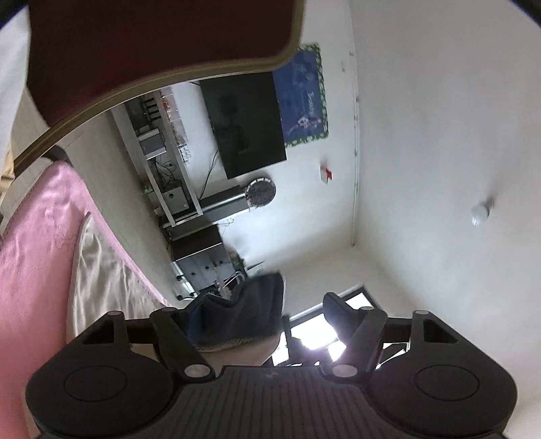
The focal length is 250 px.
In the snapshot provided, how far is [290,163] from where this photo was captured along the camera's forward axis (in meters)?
2.841

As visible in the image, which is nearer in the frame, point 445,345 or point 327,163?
point 445,345

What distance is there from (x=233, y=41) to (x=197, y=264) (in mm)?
2535

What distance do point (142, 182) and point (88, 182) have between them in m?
1.133

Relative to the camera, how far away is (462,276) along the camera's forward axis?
2.060 metres

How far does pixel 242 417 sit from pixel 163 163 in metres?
2.531

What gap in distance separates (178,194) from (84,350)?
8.205 feet

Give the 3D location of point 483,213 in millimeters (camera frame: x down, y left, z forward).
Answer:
(-212, -1763, 1555)

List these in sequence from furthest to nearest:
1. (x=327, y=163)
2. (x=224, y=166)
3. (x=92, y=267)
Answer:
(x=327, y=163) > (x=224, y=166) > (x=92, y=267)

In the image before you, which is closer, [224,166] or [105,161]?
[105,161]

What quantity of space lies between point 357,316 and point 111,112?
2451 mm

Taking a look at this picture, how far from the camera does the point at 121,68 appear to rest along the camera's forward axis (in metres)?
0.213

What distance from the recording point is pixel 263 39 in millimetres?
293

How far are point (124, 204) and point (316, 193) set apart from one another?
2.362 meters

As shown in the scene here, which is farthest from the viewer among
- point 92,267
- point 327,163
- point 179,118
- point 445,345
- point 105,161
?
point 327,163

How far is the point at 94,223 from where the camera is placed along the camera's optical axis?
0.411 m

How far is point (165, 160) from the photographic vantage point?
2201 mm

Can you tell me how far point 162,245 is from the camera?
240.0 cm

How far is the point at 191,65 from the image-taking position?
0.264 metres

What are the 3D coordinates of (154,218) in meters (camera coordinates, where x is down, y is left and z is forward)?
(-0.208, 1.215, 2.387)

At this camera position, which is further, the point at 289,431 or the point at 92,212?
the point at 92,212

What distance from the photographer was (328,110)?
2.601 metres

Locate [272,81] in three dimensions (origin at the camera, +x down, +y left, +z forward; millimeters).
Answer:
(-1555, 4, 2149)
